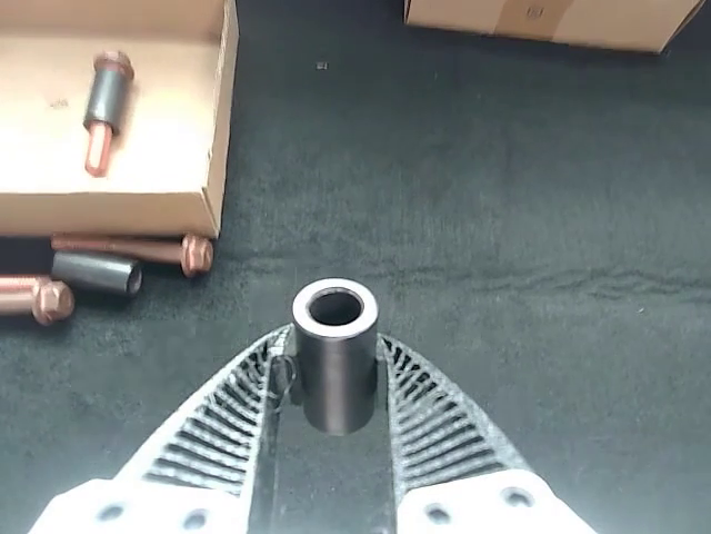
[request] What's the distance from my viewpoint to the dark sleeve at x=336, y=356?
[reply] The camera is 4.4 in from the dark sleeve at x=336, y=356.
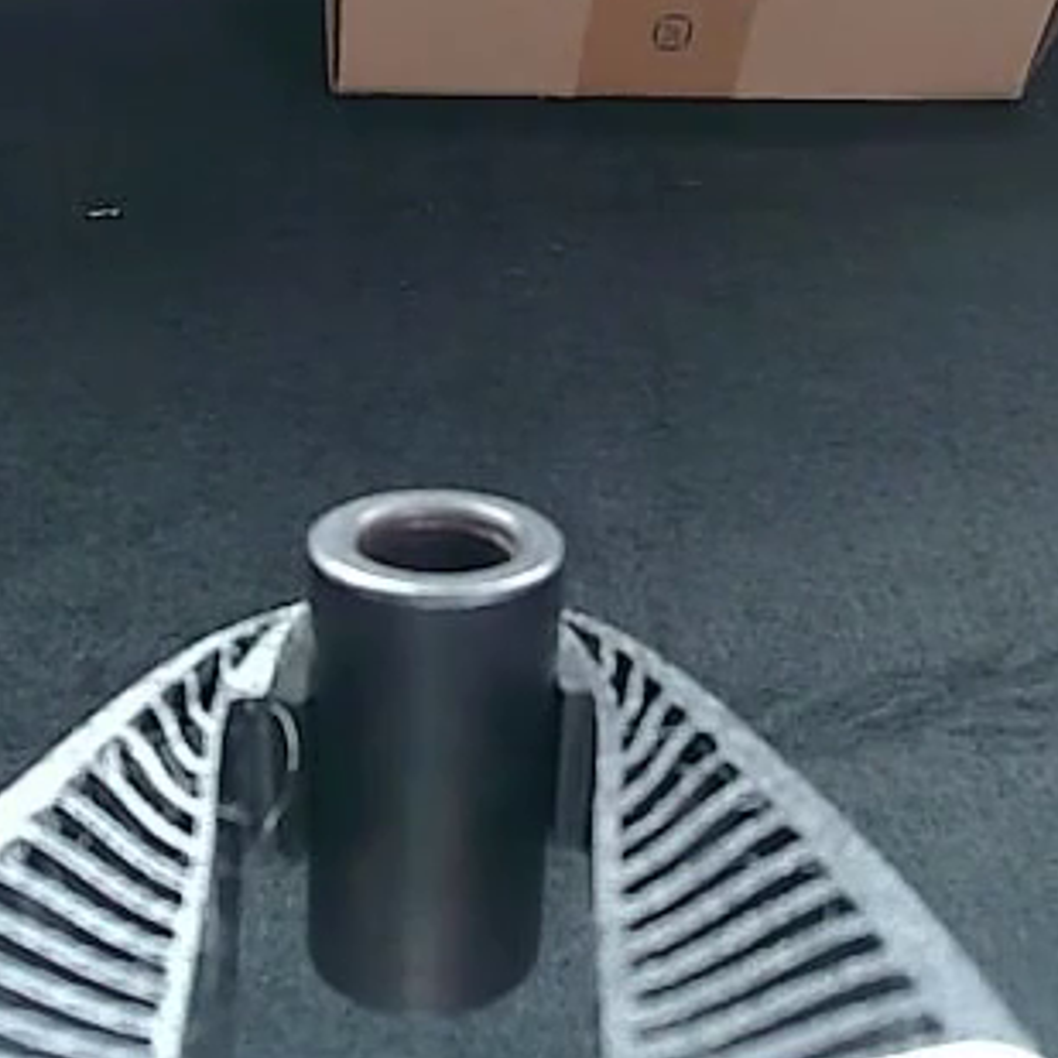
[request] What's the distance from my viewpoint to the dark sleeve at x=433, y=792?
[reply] The camera is 4.8 in from the dark sleeve at x=433, y=792.
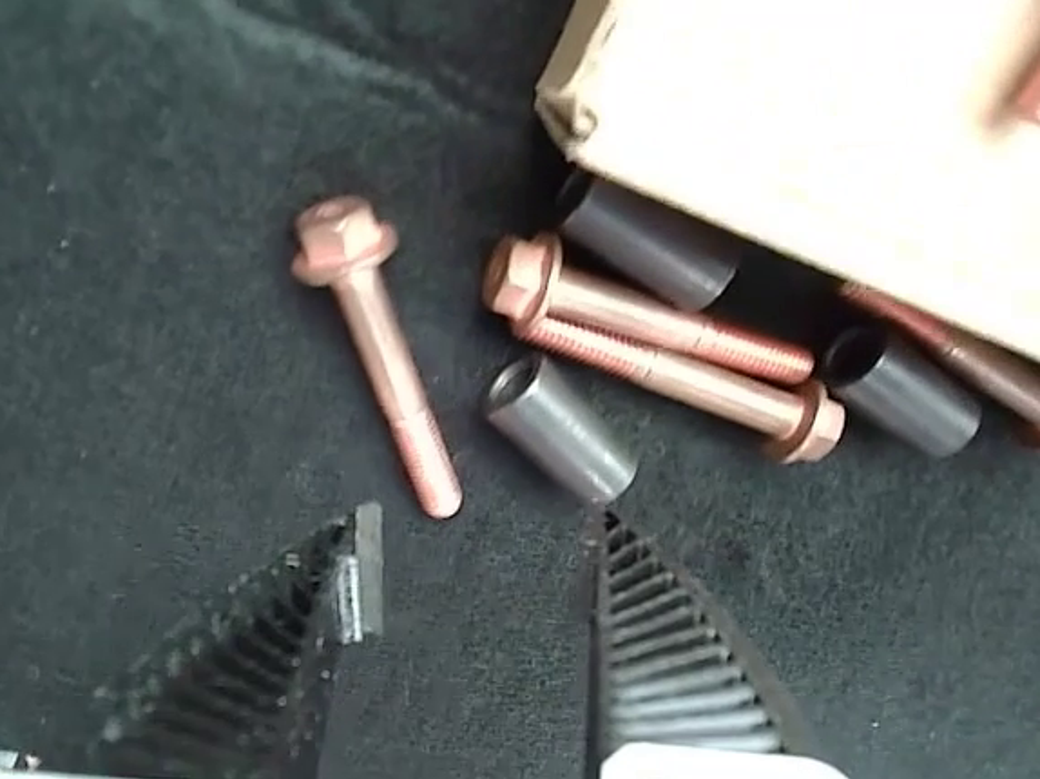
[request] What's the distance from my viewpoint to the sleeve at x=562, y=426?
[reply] The camera is 6.6 in from the sleeve at x=562, y=426.
